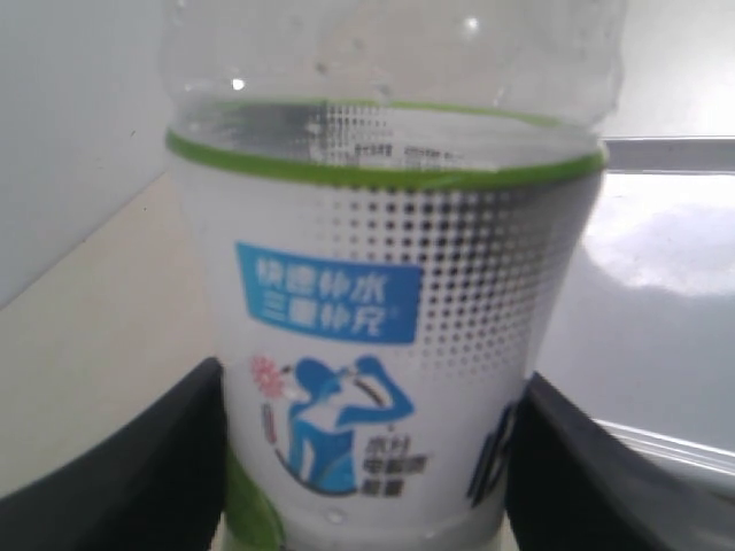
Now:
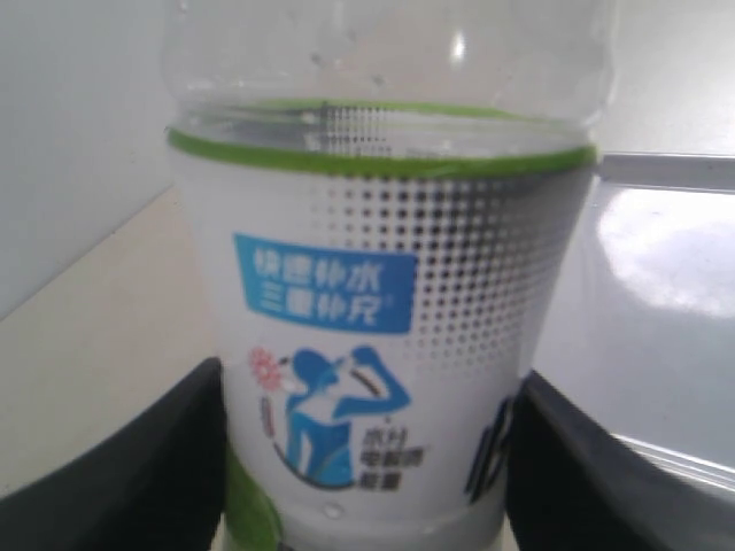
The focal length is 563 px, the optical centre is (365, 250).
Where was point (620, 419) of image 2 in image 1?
[595, 400]
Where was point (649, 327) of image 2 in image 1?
[621, 309]
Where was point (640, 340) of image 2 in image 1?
[613, 322]
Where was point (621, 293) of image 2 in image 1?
[594, 276]
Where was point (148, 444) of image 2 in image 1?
on the gripper
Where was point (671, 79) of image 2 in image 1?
[640, 64]
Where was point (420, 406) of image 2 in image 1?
moved
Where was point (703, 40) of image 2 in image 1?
[671, 24]
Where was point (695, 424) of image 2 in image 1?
[667, 402]
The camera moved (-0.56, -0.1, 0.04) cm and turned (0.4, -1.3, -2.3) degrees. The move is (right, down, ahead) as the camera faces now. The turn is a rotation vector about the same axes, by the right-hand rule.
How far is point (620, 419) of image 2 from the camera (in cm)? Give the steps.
In image 1: (595, 400)
Lens distortion: small
With the camera's turn undone = (595, 400) rotated by (-0.4, 1.3, 2.3) degrees = (604, 415)
Shift in x = 604 − 620 = -16 px
Pixels from centre = 604 − 365 = 239 px
Depth = (focal length × move right − pixels from centre × move ahead) ÷ shift = (563 × (-0.56) − 239 × 0.04) ÷ (-16) = (-315.28 − 9.56) ÷ (-16) = -324.84 ÷ (-16) = 20.3 cm
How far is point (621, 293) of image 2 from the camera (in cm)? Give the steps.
In image 1: (594, 276)
Lens distortion: small
With the camera's turn undone = (594, 276) rotated by (-0.4, 1.3, 2.3) degrees = (608, 290)
Shift in x = 608 − 621 = -13 px
Pixels from centre = 608 − 365 = 243 px
Depth = (focal length × move right − pixels from centre × move ahead) ÷ shift = (563 × (-0.56) − 243 × 0.04) ÷ (-13) = (-315.28 − 9.72) ÷ (-13) = -325 ÷ (-13) = 25.0 cm
